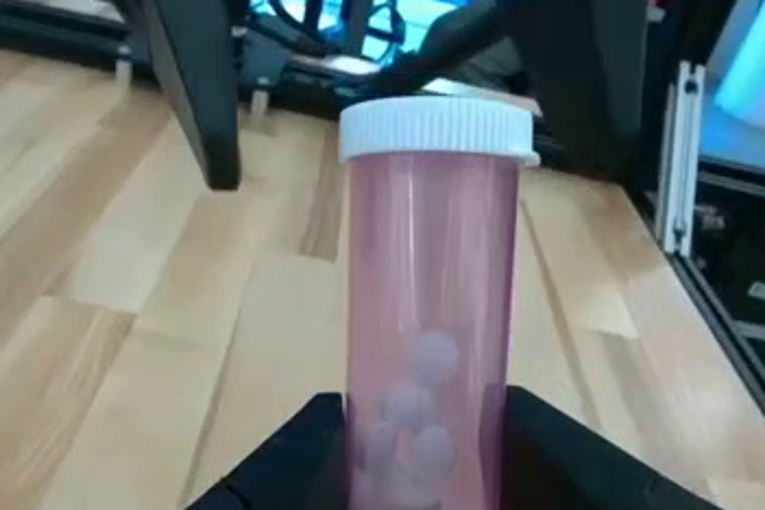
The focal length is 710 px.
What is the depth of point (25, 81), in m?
0.511
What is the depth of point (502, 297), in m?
0.093
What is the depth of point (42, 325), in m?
0.304
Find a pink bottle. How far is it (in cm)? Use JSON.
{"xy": [436, 151], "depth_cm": 8.8}
